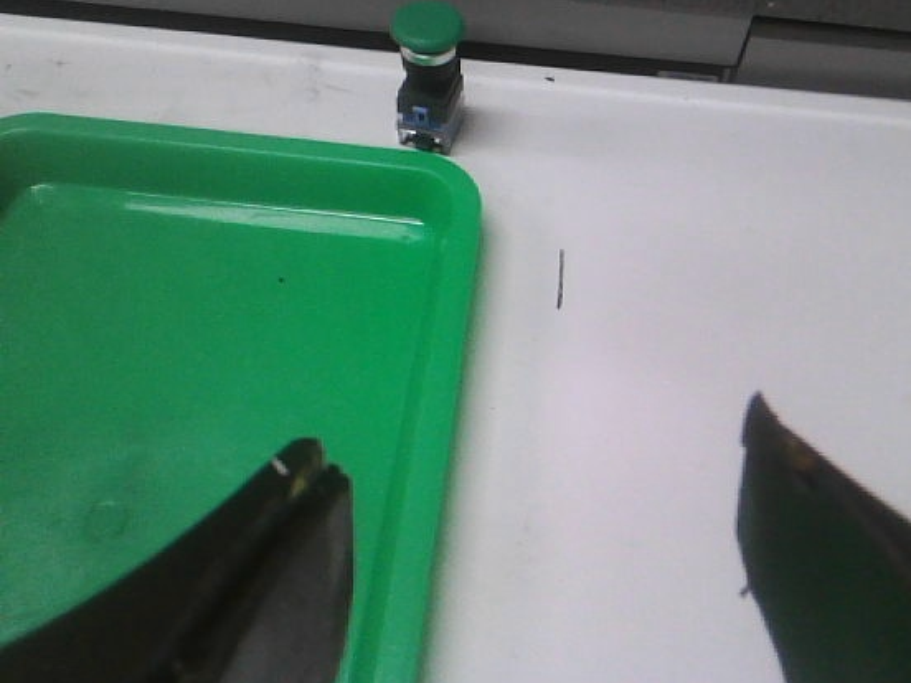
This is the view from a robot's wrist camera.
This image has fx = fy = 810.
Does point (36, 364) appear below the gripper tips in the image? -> No.
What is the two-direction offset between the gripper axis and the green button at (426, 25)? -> Left by 2.2 in / up by 1.6 in.
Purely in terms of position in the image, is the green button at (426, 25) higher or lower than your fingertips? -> Higher.
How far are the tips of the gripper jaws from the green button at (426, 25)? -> Roughly 13.5 in.
